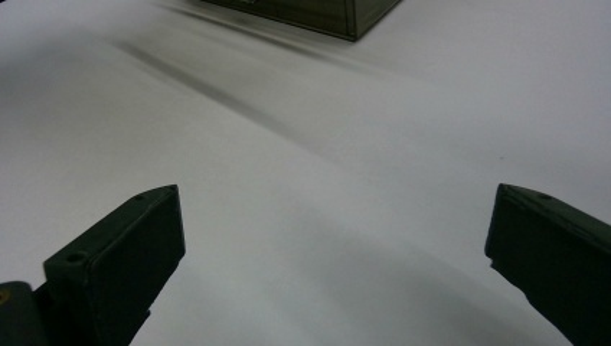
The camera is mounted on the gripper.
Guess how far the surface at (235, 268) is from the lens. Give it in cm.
14.2 cm.
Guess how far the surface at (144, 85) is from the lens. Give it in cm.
25.0 cm.
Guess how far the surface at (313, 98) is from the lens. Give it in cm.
20.1 cm.
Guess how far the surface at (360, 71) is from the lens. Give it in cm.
20.8 cm.
